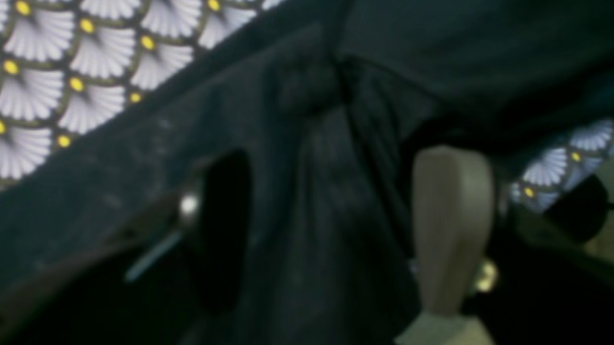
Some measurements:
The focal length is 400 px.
Q1. how about pixel x=14, y=9, is it farther than 10 cm from the camera
(Y/N)
A1. Y.

Q2. Checking: how far is pixel x=89, y=111 from my camera right now? [cm] Roughly is fine.
A2. Approximately 20 cm.

Q3. How far away from the viewer does pixel x=130, y=115 sit? [cm] Roughly is fine.
A3. Approximately 20 cm.

Q4. Please report the distance between the lens and pixel x=111, y=73. [cm] Roughly is fine.
A4. Approximately 20 cm.

Q5. Find the depth of pixel x=179, y=117. [cm] Roughly is fine.
A5. Approximately 19 cm.

Q6. Using depth, how far is pixel x=14, y=9 from pixel x=283, y=25? [cm] Roughly is fine.
A6. Approximately 12 cm.

